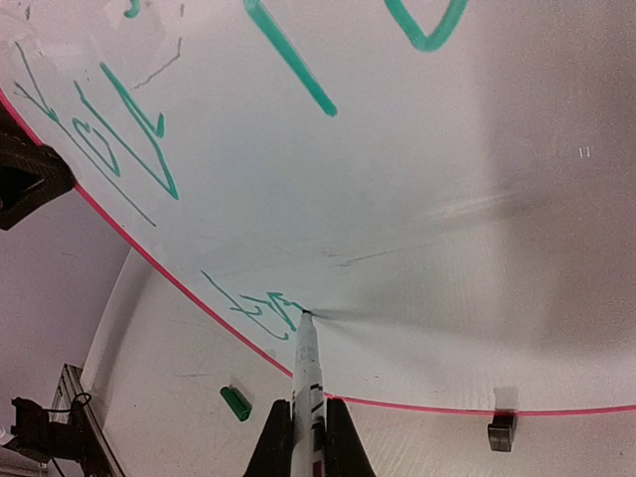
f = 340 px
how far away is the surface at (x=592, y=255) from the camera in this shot Around 2.6 inches.
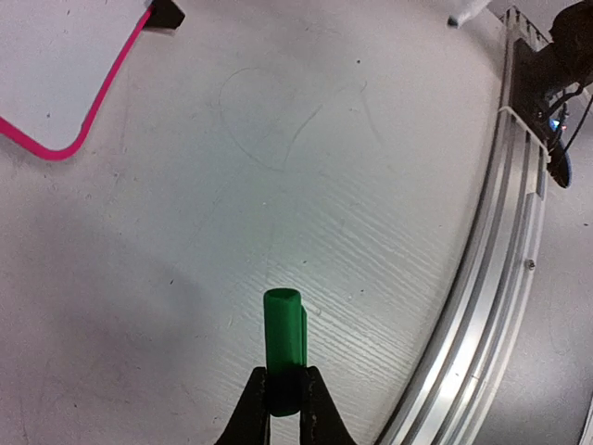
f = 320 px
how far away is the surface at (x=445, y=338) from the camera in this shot Around 8.1 inches.
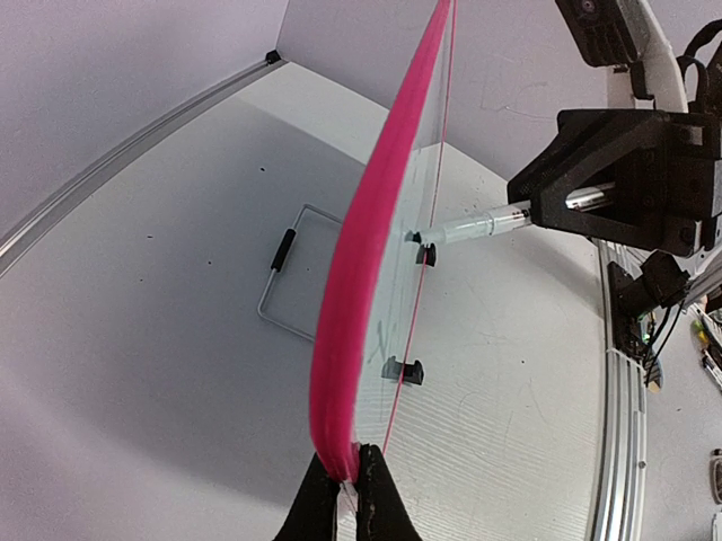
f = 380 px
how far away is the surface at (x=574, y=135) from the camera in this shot Around 6.1 inches.
